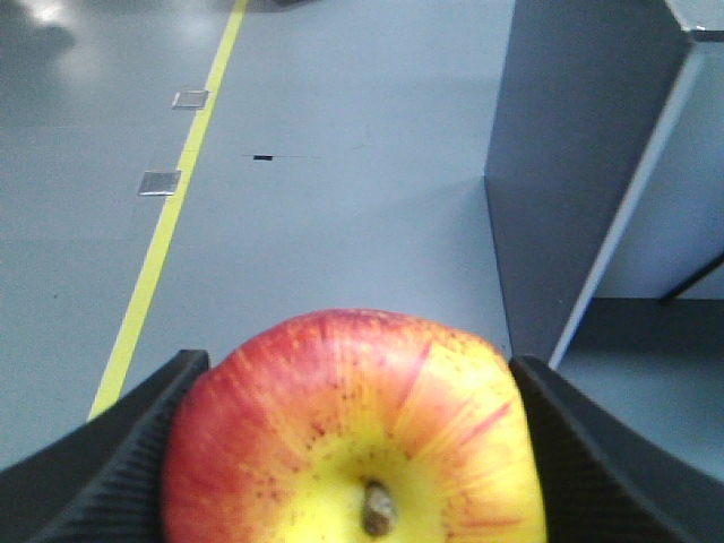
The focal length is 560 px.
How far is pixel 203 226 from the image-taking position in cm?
168.3

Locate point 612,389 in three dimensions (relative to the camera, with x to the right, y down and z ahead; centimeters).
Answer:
(58.4, 31.9, 130.3)

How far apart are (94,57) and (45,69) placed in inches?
7.58

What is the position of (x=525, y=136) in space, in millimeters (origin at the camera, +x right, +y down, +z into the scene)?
(366, -259, 1244)

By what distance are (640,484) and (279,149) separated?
1.879 metres

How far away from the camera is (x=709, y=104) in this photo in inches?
32.74

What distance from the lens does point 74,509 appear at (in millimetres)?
75

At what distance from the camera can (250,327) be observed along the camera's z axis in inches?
56.85

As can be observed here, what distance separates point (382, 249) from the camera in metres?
1.597

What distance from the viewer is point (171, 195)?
1.775 meters

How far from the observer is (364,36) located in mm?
2324

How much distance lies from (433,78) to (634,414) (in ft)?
4.521

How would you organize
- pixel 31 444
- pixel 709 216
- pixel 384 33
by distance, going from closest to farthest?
pixel 709 216 < pixel 31 444 < pixel 384 33

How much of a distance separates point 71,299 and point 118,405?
1.609 metres

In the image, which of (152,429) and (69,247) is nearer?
(152,429)

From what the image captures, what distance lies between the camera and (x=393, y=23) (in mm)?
2386

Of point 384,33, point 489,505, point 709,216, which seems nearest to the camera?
point 489,505

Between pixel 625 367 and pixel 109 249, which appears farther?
pixel 109 249

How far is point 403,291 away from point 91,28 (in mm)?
1939

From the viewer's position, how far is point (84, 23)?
2496 millimetres

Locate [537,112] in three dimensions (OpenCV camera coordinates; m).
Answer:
(0.363, -0.287, 1.148)

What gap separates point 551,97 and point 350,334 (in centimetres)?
105.5

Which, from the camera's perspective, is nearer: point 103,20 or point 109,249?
point 109,249
